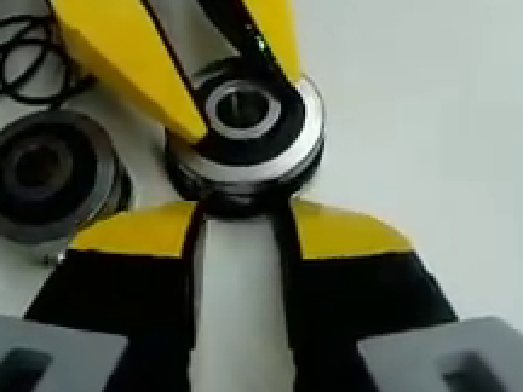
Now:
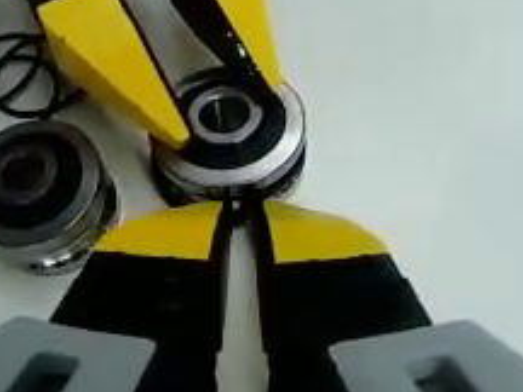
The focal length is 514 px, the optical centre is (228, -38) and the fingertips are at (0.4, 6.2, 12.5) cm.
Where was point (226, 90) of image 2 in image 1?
[244, 84]
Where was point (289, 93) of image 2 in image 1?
[309, 87]
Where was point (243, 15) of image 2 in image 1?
[263, 7]
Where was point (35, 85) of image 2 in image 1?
[44, 71]
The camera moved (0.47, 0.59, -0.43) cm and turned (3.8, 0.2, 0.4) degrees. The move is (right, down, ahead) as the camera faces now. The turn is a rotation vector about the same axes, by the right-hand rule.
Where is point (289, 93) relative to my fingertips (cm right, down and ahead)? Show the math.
In image 1: (309, 87)
Lens distortion: small
Without the rotation = (309, 87) rotated by (-3.8, -0.2, -0.4) degrees = (310, 123)
Parallax in y = 123 - 93 = 30 px
Pixels from centre = 123 - (-38) = 161 px
Depth = (focal length * move down - pixels from centre * move ahead) / parallax = (514 * 0.59 - 161 * (-0.43)) / 30 = (303.26 - (-69.23)) / 30 = 372.49 / 30 = 12.4 cm
Right of the camera = (x - centre x) * depth / focal length = (289 - 228) * 12.4 / 514 = 1.5 cm
Down from the camera = (y - centre y) * depth / focal length = (93 - (-38)) * 12.4 / 514 = 3.2 cm
From the fingertips = (right, down, depth) - fingertips = (1.5, 3.2, 12.4) - (0.4, 6.2, 12.5) = (1.1, -3.0, -0.1) cm
Is that point where the fingertips would close? no
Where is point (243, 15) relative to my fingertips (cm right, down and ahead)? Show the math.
In image 1: (263, 7)
Lens distortion: small
Without the rotation = (263, 7) rotated by (-3.8, -0.2, -0.4) degrees = (262, 41)
Parallax in y = 41 - 15 = 26 px
Pixels from centre = 41 - (-38) = 79 px
Depth = (focal length * move down - pixels from centre * move ahead) / parallax = (514 * 0.59 - 79 * (-0.43)) / 26 = (303.26 - (-33.97)) / 26 = 337.23 / 26 = 13.0 cm
Right of the camera = (x - centre x) * depth / focal length = (243 - 228) * 13.0 / 514 = 0.4 cm
Down from the camera = (y - centre y) * depth / focal length = (15 - (-38)) * 13.0 / 514 = 1.3 cm
From the fingertips = (right, down, depth) - fingertips = (0.4, 1.3, 13.0) - (0.4, 6.2, 12.5) = (0.0, -4.9, 0.5) cm
Is that point where the fingertips would close? no
